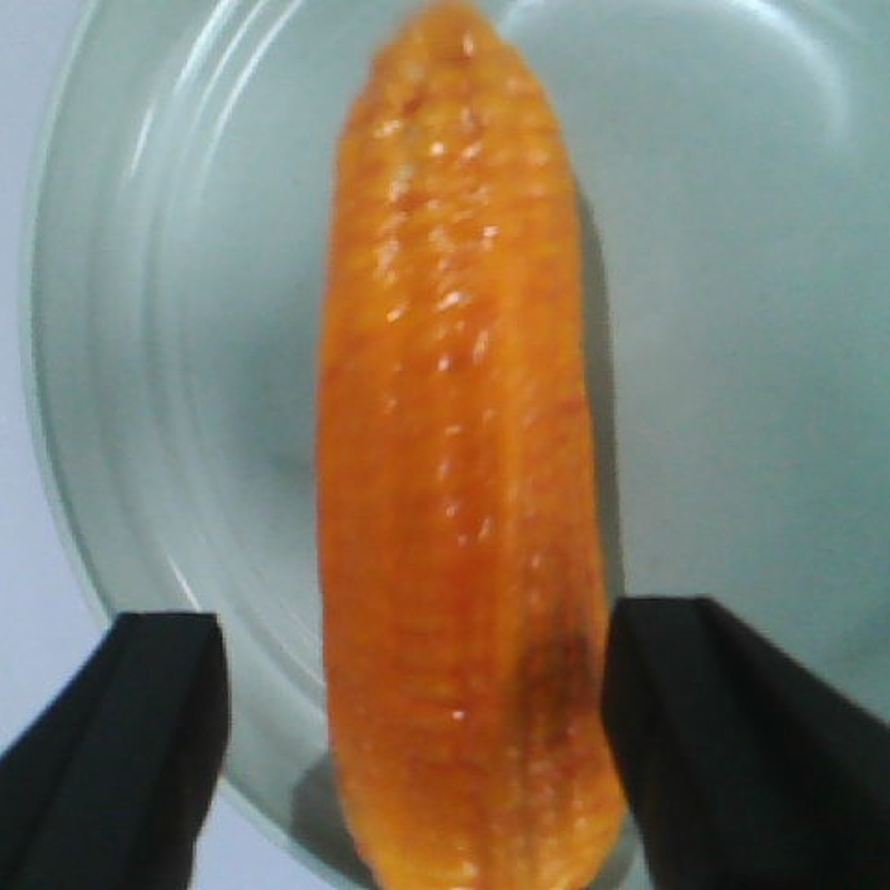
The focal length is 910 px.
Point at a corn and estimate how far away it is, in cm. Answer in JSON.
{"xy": [462, 570], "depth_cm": 12.1}
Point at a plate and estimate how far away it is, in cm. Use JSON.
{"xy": [783, 158], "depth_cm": 14.1}
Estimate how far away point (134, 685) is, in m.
0.098
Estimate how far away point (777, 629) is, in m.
0.145
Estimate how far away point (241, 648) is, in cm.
17.4
